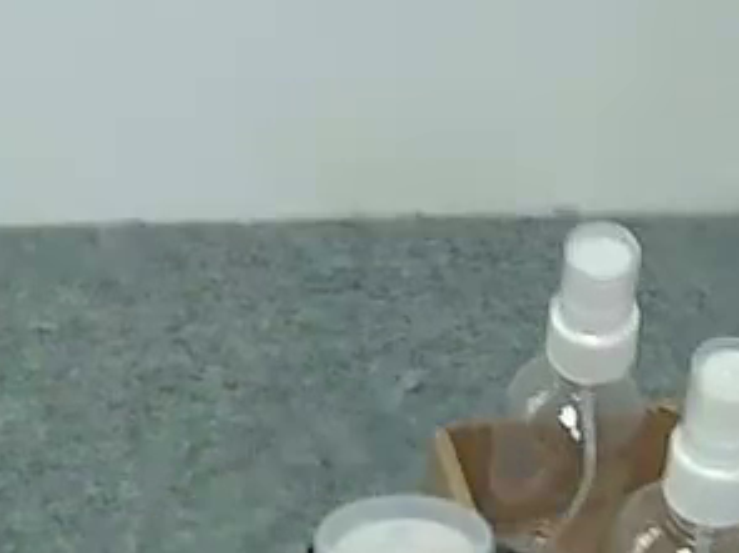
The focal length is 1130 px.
Prompt: From where the camera sits, does point (417,514) lie nearer than point (499,314)?
Response: yes

Prompt: What's the distance to point (199,21) from the camera position?
Response: 21.8 inches

Prompt: How much distance lies between point (8,279) and point (316,451), point to point?
Response: 7.4 inches

Prompt: Please tell me the depth of point (8,279) as seen from the camera.
Response: 22.9 inches

Prompt: Determine the distance from point (482,304) to point (199,21).
Response: 7.4 inches

Prompt: What distance is point (482,304) from the camera at?
Response: 22.4 inches

Prompt: What's the camera depth reading for point (366,384)?
Response: 21.0 inches

